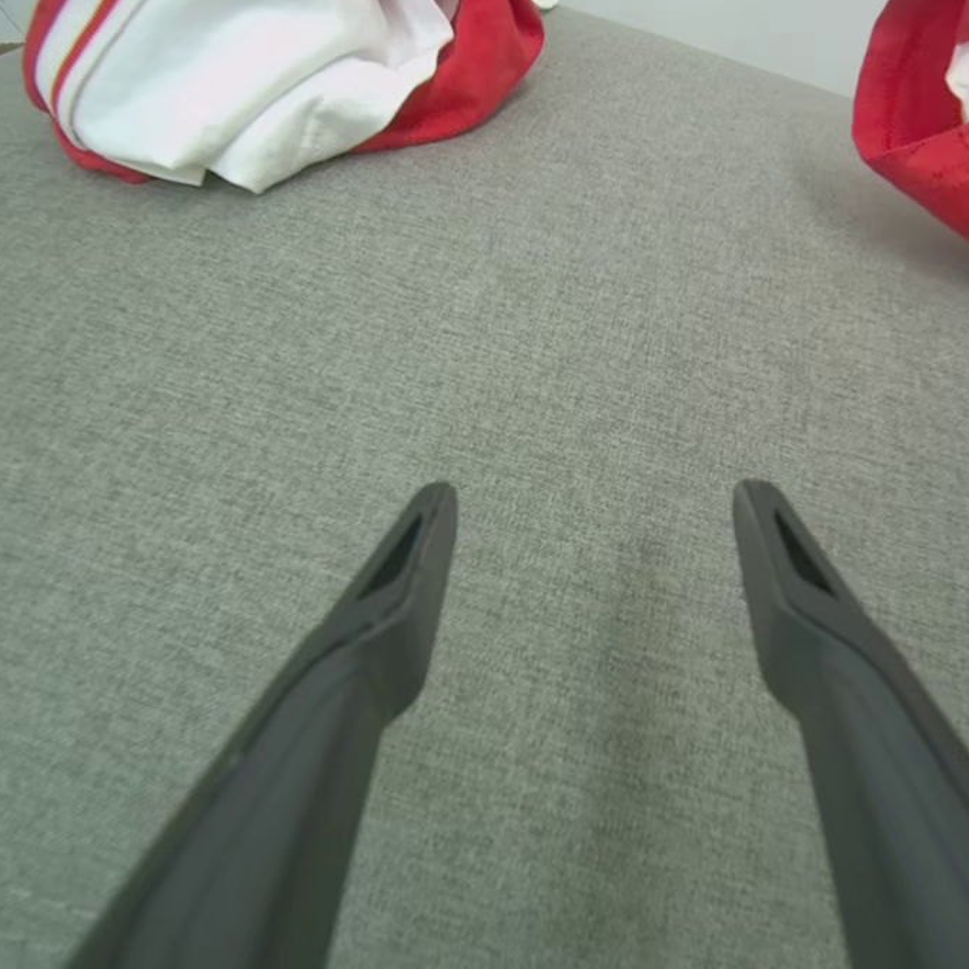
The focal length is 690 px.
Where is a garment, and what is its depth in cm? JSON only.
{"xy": [234, 57], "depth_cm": 17.5}
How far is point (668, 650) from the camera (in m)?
0.14
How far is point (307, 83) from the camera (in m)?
0.18
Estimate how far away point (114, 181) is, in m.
0.18
